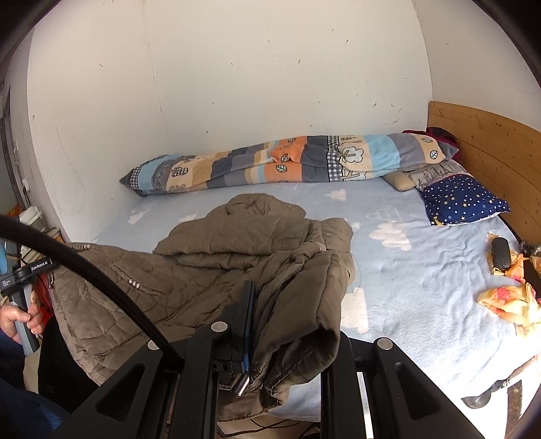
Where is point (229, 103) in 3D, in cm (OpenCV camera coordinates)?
(-24.9, -84.9, 117.3)

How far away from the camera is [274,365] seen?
2.94 inches

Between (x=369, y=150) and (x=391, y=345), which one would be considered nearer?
(x=391, y=345)

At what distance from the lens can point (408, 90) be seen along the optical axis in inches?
33.28

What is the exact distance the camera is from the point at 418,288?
0.35 m

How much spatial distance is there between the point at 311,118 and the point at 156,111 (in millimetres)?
1137

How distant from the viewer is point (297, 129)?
47.26 inches

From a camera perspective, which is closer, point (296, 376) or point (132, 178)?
point (296, 376)

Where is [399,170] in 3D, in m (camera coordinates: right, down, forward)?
(0.567, -0.263, 0.728)

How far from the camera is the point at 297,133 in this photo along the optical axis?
1.22 meters

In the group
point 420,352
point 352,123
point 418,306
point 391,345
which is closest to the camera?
point 391,345

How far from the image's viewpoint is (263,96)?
111.0cm

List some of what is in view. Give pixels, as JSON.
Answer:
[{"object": "wooden headboard", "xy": [490, 146]}]

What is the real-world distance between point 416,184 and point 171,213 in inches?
42.77

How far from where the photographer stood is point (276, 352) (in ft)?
0.25

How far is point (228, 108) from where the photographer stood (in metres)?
1.20

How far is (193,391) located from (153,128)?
5.424 ft

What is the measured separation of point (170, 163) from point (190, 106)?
52.5 centimetres
